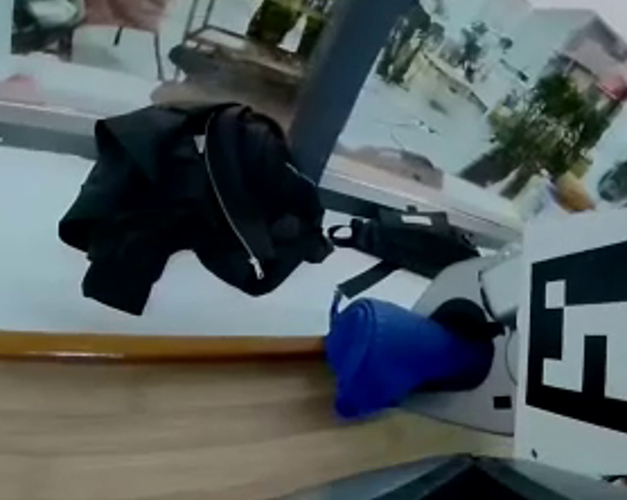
As the crow flies, the spot at pixel (422, 224) to the blue cloth seen at (393, 354) is 64 cm.
The camera sees the blue cloth seen at (393, 354) at a depth of 16 cm.
The actual distance between the spot at pixel (350, 314) and the spot at pixel (210, 79) is close to 68 cm.
